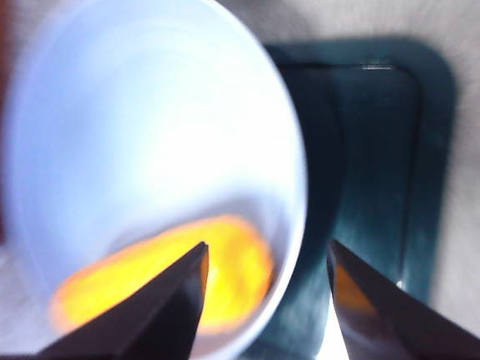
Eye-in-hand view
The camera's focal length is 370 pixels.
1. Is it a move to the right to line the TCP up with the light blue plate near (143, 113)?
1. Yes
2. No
2
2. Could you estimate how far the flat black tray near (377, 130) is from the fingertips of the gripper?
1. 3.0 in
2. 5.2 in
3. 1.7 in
1
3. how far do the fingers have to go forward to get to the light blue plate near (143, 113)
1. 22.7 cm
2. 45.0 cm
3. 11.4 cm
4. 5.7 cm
3
